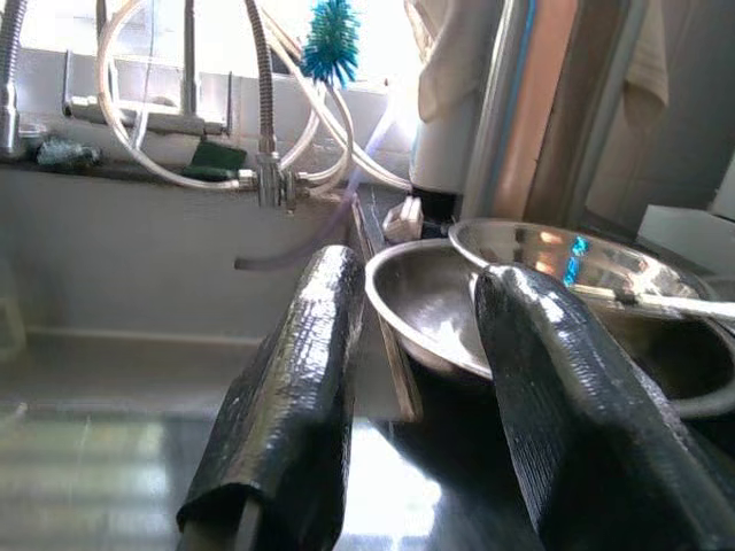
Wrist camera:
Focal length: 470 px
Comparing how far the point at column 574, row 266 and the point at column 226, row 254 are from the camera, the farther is the point at column 226, row 254.
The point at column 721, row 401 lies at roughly 18.3 cm from the camera.
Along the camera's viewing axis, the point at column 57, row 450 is 15.7 cm out.
